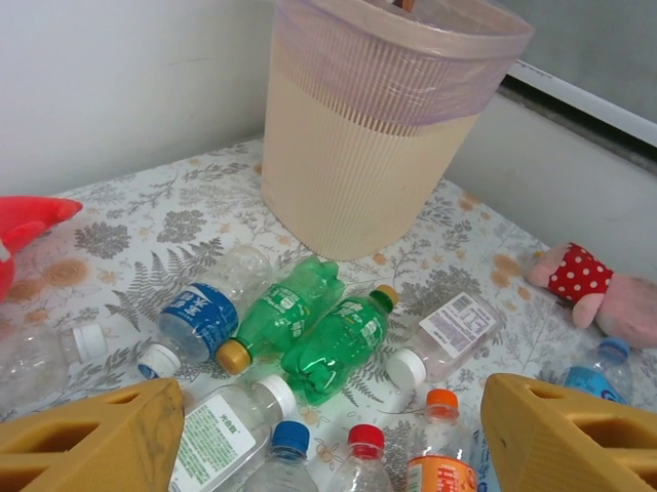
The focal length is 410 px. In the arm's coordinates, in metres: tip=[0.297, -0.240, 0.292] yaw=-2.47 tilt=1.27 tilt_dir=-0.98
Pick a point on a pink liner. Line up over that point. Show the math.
Pink liner: at (411, 72)
Going straight down, the gripper lands: below the image
Error right in the image ~ 0.076 m
Error up in the image ~ 0.297 m
Image right, in the arm's axes = (cos(yaw), sin(yaw)) = (cos(-2.47), sin(-2.47)) = (-0.783, -0.622)
Image up, in the arm's axes = (-sin(yaw), cos(yaw)) = (0.622, -0.783)
Move = error right * image right + error up * image up = 0.076 * (-0.783, -0.622) + 0.297 * (0.622, -0.783) = (0.125, -0.280) m
New position = tip + move = (0.297, -0.240) + (0.125, -0.280) = (0.422, -0.520) m
Length of the move = sqrt(0.125**2 + (-0.280)**2) = 0.307 m
Lined up already (within 0.02 m)? 0.307 >= 0.02, so no
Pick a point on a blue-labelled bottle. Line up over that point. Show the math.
Blue-labelled bottle: at (200, 313)
Going straight down, the gripper lands: below the image
Error right in the image ~ -0.067 m
Error up in the image ~ 0.179 m
Image right, in the arm's axes = (cos(yaw), sin(yaw)) = (cos(-2.47), sin(-2.47)) = (-0.783, -0.622)
Image up, in the arm's axes = (-sin(yaw), cos(yaw)) = (0.622, -0.783)
Move = error right * image right + error up * image up = -0.067 * (-0.783, -0.622) + 0.179 * (0.622, -0.783) = (0.164, -0.098) m
New position = tip + move = (0.297, -0.240) + (0.164, -0.098) = (0.461, -0.338) m
Length of the move = sqrt(0.164**2 + (-0.098)**2) = 0.191 m
Lined up already (within 0.02 m)? 0.191 >= 0.02, so no
